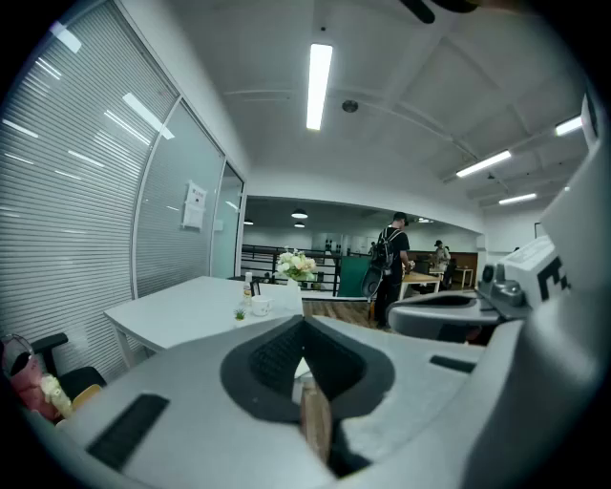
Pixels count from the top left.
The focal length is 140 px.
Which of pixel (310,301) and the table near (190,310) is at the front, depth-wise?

table near (190,310)

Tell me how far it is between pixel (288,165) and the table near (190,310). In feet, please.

10.1

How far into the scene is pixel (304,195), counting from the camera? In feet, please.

9.6

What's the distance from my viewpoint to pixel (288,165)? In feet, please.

9.5

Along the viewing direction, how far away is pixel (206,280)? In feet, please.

3.8

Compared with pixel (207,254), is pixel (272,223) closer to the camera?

No.

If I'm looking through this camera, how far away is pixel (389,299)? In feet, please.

6.3

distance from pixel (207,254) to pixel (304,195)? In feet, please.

6.9

